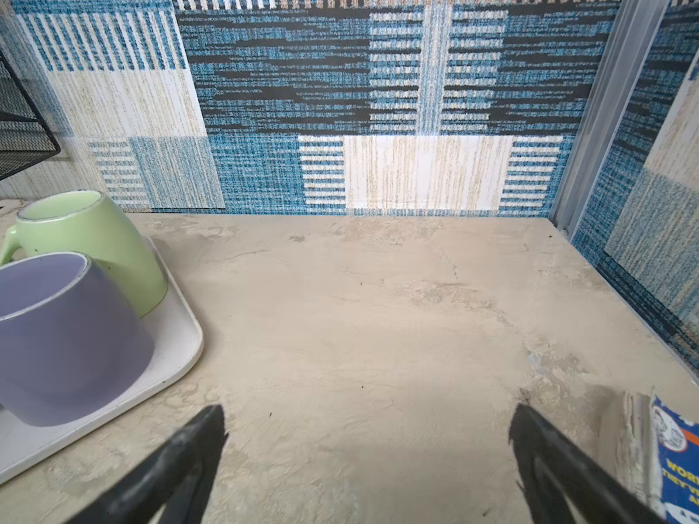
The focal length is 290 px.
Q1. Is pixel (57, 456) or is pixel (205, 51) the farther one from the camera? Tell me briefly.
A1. Pixel (205, 51) is deeper.

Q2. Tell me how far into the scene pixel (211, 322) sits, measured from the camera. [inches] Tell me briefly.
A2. It's about 12 inches away.

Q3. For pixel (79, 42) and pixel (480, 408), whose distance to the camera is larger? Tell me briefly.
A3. Pixel (79, 42).

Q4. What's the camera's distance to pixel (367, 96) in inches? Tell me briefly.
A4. Maybe 16 inches.

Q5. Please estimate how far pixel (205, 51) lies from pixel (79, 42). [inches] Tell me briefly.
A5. roughly 7 inches

